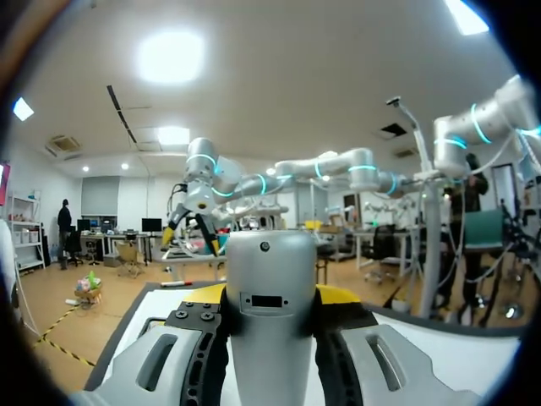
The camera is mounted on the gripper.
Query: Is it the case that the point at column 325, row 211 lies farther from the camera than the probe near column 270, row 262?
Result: Yes
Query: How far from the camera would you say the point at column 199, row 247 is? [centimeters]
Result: Looks like 162.0 centimeters.
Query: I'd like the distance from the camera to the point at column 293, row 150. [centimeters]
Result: Close to 380.9 centimeters.
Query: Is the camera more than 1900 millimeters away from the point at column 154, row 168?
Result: Yes
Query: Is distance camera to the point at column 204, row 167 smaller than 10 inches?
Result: No
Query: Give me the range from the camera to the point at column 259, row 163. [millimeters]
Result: Approximately 4506 millimeters.
